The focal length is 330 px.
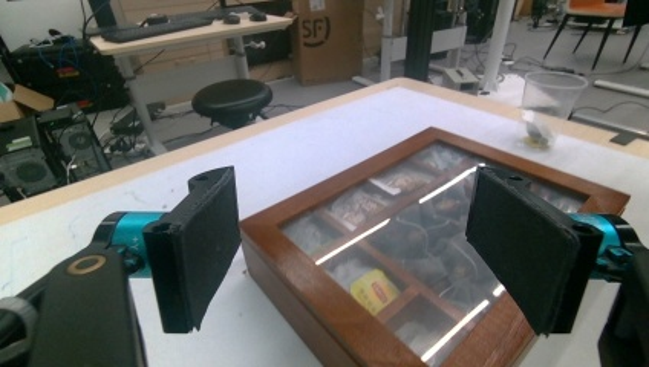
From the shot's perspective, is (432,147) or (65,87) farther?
(65,87)

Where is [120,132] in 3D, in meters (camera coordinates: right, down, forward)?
(-1.244, -0.312, 2.007)

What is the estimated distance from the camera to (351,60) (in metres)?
2.65

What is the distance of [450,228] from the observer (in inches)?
10.42

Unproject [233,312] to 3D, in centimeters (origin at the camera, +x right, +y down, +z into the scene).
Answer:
(-7.4, 10.4, 26.8)

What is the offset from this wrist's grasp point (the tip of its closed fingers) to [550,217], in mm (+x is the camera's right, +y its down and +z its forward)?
(40, 0, -42)

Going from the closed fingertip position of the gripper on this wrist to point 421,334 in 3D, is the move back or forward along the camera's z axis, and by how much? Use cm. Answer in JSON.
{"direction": "forward", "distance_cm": 7.7}

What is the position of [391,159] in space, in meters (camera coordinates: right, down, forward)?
(0.070, -0.025, 0.351)

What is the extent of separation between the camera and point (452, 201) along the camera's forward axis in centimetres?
29.2

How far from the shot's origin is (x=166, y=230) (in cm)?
6.8

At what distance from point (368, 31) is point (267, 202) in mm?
2686

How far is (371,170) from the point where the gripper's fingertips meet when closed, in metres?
0.23

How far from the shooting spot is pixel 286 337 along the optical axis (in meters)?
0.25

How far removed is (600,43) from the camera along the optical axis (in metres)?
2.90

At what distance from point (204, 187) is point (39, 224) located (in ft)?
1.35

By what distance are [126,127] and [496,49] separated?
2.34m

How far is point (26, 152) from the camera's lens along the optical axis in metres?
1.19

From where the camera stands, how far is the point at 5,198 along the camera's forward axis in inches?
48.48

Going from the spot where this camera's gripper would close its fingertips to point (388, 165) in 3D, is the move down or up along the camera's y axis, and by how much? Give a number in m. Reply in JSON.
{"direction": "up", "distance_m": 0.026}

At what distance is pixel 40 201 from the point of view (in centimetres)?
41.7

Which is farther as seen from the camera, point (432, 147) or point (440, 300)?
point (432, 147)

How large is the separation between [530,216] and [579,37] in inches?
170.45

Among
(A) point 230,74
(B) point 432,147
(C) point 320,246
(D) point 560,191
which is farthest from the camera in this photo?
(A) point 230,74

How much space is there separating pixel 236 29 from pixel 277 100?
100.3 cm

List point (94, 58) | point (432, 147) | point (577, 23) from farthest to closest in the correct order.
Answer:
point (577, 23)
point (94, 58)
point (432, 147)

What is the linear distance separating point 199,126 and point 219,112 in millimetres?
972

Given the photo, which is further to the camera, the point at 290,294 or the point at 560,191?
the point at 560,191
